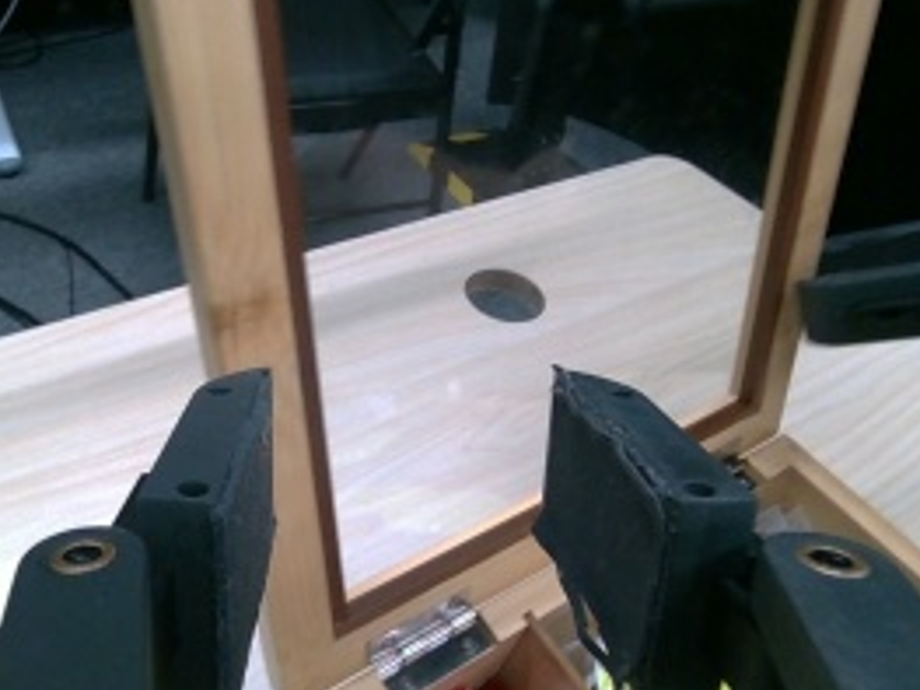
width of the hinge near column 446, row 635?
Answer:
2.0cm.
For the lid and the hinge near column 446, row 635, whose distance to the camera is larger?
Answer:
The hinge.
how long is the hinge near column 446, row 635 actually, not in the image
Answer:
3.6cm.
